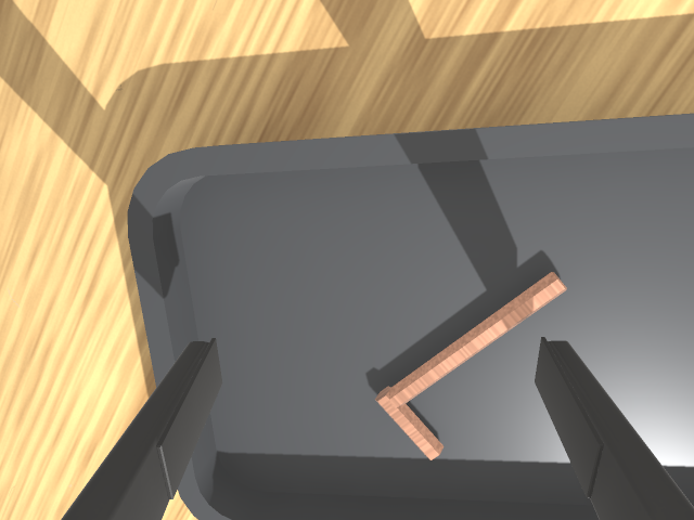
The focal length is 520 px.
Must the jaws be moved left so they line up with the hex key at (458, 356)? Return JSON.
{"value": false}
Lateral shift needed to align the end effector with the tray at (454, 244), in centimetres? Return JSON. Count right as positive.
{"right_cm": 2.1}
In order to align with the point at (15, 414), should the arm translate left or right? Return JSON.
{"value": "left"}
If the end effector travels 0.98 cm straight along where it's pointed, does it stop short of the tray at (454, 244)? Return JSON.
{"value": true}
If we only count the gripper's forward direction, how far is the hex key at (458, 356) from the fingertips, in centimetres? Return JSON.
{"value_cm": 1.2}
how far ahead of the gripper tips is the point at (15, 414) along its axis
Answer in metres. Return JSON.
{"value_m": 0.036}
